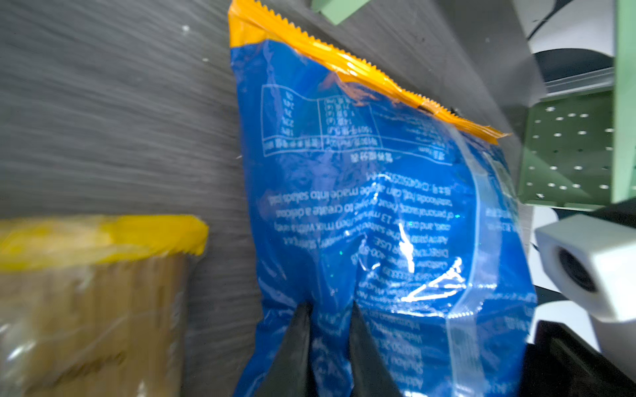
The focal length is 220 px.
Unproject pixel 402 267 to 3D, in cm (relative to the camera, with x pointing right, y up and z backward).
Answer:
(3.4, -3.2, -9.8)

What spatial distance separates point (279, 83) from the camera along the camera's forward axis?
97 millimetres

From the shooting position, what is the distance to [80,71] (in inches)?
3.03

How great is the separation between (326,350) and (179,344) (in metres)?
0.063

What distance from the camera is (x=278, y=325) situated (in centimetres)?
9.8

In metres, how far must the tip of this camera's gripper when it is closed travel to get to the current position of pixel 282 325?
0.019

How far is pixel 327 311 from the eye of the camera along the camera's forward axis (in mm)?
78

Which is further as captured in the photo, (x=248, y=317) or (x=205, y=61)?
(x=248, y=317)

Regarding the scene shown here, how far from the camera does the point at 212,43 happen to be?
0.099 metres

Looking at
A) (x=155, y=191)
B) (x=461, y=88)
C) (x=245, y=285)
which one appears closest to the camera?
(x=155, y=191)

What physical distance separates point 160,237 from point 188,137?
0.041 m

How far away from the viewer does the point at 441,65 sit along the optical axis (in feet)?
0.743

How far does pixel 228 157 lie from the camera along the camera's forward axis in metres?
0.108

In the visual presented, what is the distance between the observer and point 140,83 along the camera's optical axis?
0.087m

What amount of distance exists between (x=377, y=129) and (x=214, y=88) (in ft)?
0.252

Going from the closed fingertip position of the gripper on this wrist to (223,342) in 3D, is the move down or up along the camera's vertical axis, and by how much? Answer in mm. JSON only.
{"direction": "down", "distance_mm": 23}

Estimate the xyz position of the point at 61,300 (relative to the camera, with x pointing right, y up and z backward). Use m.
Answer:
(-0.074, -0.029, -0.062)

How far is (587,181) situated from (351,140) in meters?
0.513

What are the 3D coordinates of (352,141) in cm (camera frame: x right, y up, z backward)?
(1.1, 2.0, -9.6)

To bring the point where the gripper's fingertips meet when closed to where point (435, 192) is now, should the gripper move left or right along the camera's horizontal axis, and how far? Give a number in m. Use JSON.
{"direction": "right", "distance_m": 0.052}

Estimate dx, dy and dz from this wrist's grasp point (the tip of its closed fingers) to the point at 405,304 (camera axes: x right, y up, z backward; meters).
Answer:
(0.036, 0.004, -0.004)

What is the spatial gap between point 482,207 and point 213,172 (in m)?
0.134

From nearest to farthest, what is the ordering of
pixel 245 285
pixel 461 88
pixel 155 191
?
pixel 155 191 < pixel 245 285 < pixel 461 88

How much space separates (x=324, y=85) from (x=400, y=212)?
0.210ft

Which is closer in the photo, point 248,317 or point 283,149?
point 283,149

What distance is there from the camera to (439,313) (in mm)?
103

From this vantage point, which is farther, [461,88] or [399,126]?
[461,88]
